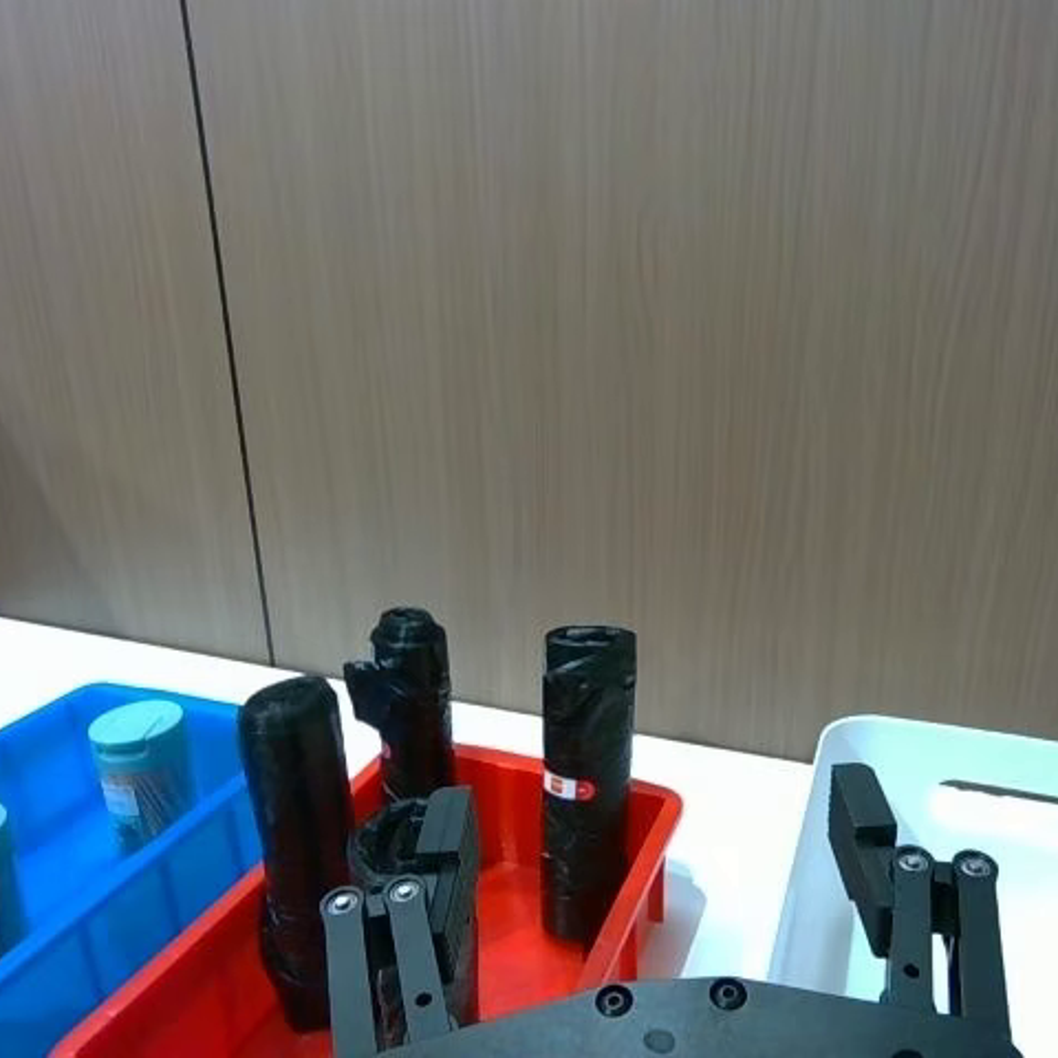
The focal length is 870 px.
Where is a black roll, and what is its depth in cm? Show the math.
Location: (589, 662)
Edges: (585, 942), (589, 627)
Span in the image = sqrt((589 - 585)^2 + (942 - 627)^2) = 315 px
Real span ≈ 16.2 cm
Depth = focal length * real span / span in the image = 870 * 16.2 / 315 = 44.7 cm
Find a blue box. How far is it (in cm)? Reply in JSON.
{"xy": [104, 909], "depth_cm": 38.5}
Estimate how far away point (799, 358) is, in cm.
53.8
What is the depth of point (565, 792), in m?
0.43
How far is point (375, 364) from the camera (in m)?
0.63
